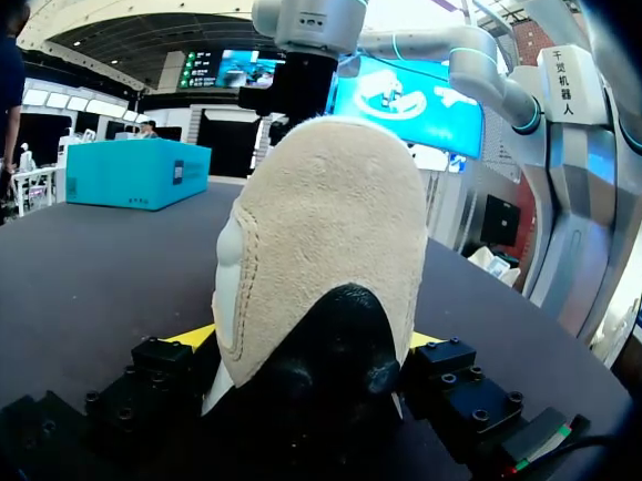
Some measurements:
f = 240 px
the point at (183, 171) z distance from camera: 46.7cm
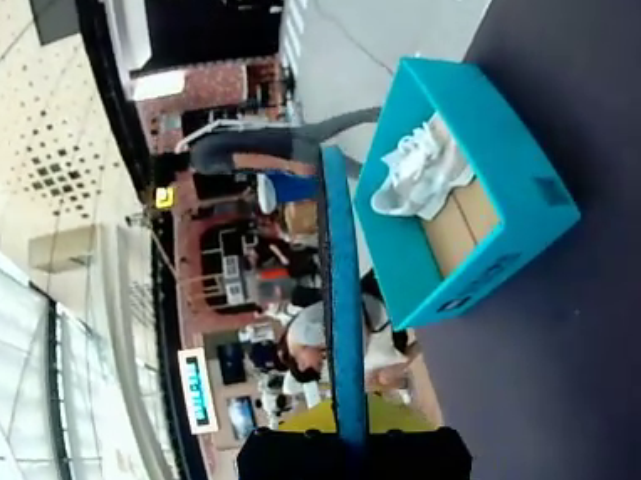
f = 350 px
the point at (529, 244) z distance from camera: 37.9cm
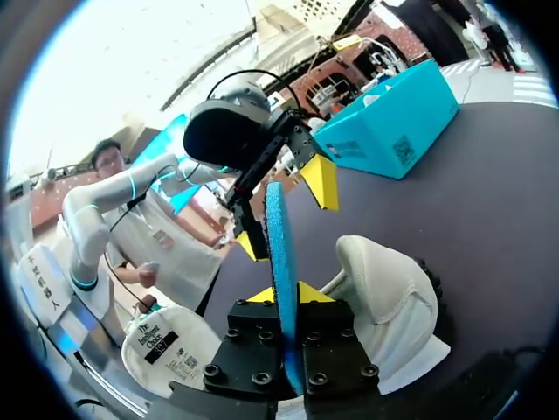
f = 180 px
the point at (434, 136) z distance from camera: 26.1cm
